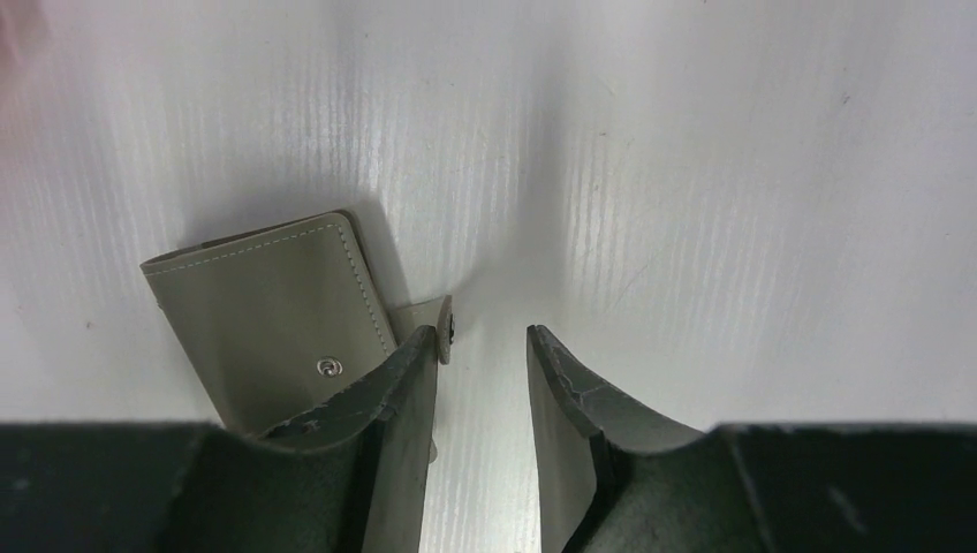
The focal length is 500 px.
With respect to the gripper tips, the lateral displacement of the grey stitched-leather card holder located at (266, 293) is 2.8 in left.
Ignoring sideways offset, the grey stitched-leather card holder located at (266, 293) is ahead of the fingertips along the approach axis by 0.8 in.
